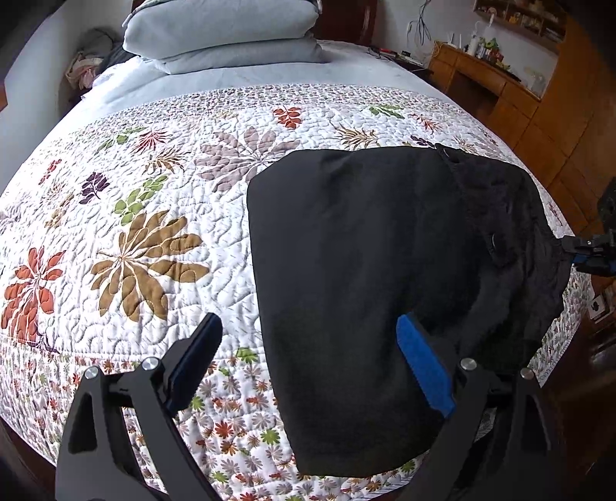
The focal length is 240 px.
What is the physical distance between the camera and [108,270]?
0.210m

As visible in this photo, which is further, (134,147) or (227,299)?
(134,147)

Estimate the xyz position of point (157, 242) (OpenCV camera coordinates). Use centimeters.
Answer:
(-18.6, -1.5, 24.5)

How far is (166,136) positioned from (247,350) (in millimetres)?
483

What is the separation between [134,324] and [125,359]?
1.55 inches

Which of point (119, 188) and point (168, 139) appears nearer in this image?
point (119, 188)

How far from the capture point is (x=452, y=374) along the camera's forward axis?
2.45 inches

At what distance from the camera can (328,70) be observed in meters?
0.734

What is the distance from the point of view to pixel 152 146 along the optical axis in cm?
37.7

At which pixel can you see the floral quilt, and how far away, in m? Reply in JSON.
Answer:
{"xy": [154, 238], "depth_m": 0.247}

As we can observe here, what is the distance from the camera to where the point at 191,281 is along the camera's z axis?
0.740 feet

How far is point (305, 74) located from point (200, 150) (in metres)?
0.592

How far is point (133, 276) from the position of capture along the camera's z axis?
215 millimetres

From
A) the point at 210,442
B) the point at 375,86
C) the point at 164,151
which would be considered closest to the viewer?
the point at 210,442

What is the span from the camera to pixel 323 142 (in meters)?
0.425

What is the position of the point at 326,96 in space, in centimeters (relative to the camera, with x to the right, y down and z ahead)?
(4.6, -45.4, 56.9)

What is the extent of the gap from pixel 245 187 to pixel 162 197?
12.7 cm

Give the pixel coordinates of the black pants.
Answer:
(366, 277)

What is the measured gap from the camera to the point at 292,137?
1.392 ft
